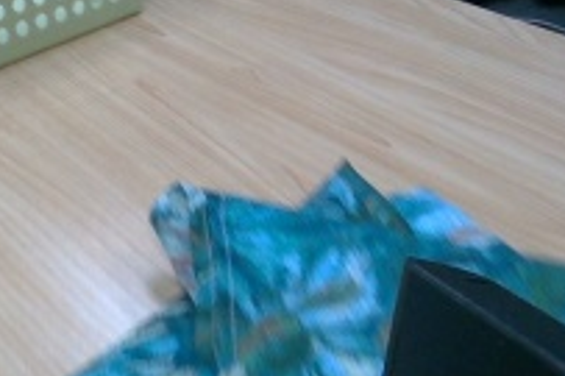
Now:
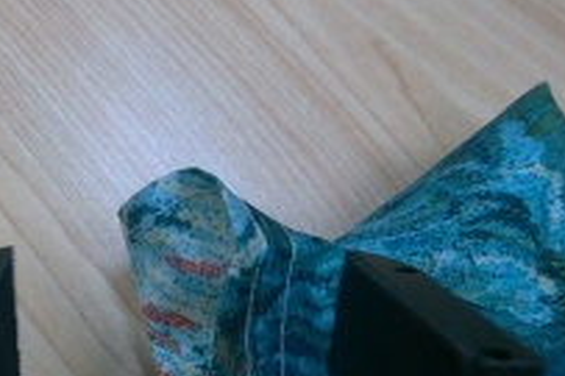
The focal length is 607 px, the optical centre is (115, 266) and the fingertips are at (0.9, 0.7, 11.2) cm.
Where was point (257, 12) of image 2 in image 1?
[223, 158]
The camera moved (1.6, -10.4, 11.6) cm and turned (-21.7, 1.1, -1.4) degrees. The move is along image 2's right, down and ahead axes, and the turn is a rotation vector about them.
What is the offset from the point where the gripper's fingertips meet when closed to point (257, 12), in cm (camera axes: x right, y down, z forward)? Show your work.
Match in image 1: (223, 158)
Lens distortion: small
With the camera's turn undone = (223, 158) rotated by (21.7, -1.1, 1.4) degrees = (233, -106)
Disparity in y = -106 - 12 = -118 px
Pixels from centre = -106 - 266 = -372 px
Depth = (focal length × move down - pixels from centre × move ahead) / disparity = (607 × (-10.4) - (-372) × 11.6) / (-118) = (-6312.8 - (-4315.2)) / (-118) = -1997.6 / (-118) = 16.9 cm
Right of the camera = (x - centre x) × depth / focal length = (257 - 115) × 16.9 / 607 = 4.0 cm
Down from the camera = (y - centre y) × depth / focal length = (12 - 266) × 16.9 / 607 = -7.1 cm
From the fingertips = (right, down, depth) - fingertips = (4.0, -7.1, 16.9) - (0.9, 0.7, 11.2) = (3.1, -7.8, 5.7) cm
If I closed now, would that point be between the fingertips? no
